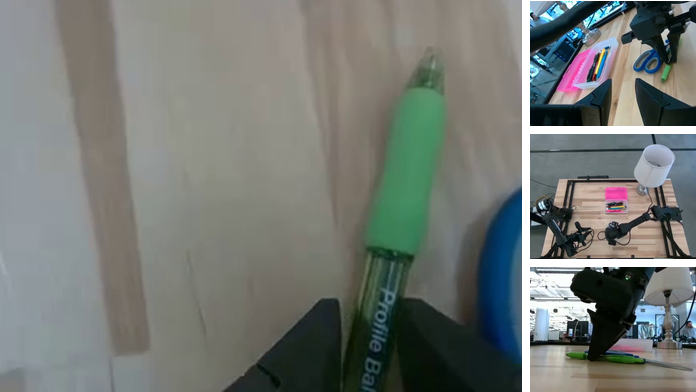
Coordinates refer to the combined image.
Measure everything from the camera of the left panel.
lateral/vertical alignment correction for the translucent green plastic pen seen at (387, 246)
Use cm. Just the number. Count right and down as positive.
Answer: 0.2, -1.8
